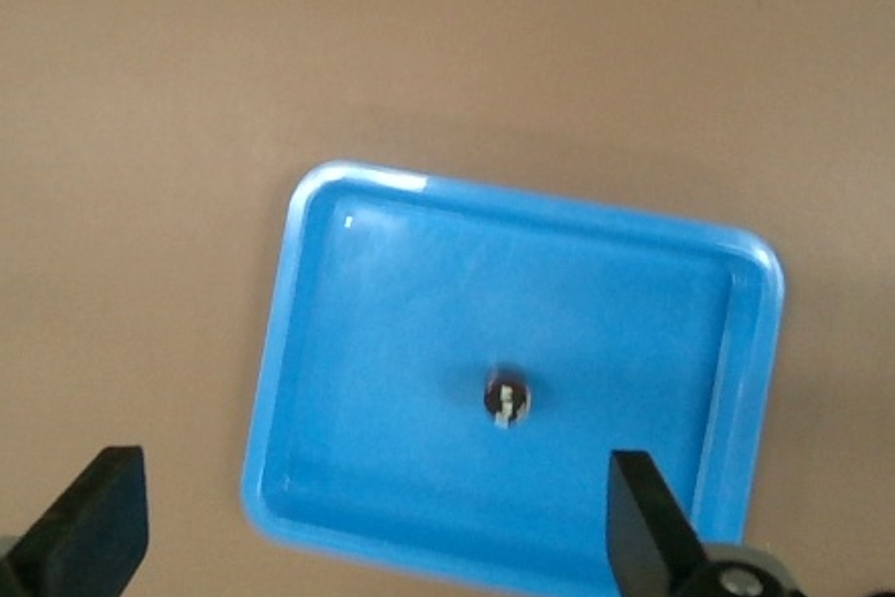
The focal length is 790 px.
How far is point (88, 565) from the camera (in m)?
0.125
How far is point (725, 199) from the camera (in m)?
0.545
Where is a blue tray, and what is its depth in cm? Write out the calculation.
Position in the image: (422, 286)
Edge pixels: (266, 350), (757, 434)
Span in pixels = √((757 - 266)² + (434 - 350)²) = 498 px
Real span ≈ 33.3 cm
Distance from the camera = focal length × real span / span in pixels = 790 × 33.3 / 498 = 52.8 cm
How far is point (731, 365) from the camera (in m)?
0.530
